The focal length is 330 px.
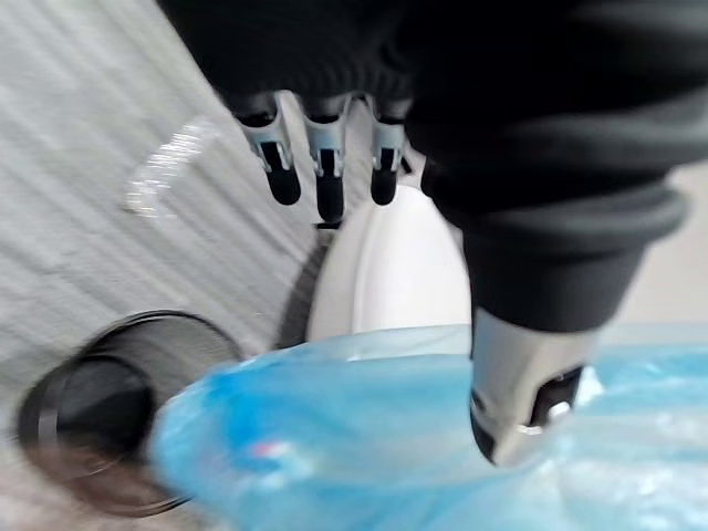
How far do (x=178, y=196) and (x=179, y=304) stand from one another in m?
0.245

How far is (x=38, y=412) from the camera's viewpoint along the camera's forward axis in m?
0.448

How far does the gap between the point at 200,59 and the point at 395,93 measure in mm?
43

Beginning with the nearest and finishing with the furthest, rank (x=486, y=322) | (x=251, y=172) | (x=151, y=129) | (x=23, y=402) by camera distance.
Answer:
(x=486, y=322), (x=23, y=402), (x=151, y=129), (x=251, y=172)

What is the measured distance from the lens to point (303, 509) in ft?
0.557

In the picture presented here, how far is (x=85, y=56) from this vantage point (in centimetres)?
64.8

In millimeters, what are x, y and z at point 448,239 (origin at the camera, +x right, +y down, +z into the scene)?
(256, -109, 1018)

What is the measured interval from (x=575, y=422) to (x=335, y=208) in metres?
0.198

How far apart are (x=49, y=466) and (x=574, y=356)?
658mm

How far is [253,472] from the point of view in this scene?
0.580 feet

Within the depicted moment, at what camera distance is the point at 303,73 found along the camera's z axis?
2.70 inches

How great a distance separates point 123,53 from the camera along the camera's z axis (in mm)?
713

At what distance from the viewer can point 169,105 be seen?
0.778 metres

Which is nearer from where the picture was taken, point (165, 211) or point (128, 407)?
point (128, 407)

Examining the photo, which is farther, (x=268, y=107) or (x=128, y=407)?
(x=128, y=407)

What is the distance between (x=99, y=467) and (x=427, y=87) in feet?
2.216

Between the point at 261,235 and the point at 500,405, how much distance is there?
0.911 metres

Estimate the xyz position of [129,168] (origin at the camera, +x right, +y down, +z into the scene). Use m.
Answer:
(-0.470, -0.213, 0.666)

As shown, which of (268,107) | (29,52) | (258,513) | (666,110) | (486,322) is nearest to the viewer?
(666,110)

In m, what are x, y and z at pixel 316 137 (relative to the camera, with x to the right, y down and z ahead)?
(-0.021, -0.061, 0.149)

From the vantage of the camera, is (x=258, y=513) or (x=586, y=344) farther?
(x=258, y=513)

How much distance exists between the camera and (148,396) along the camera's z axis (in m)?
0.535

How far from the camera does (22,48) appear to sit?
559 millimetres
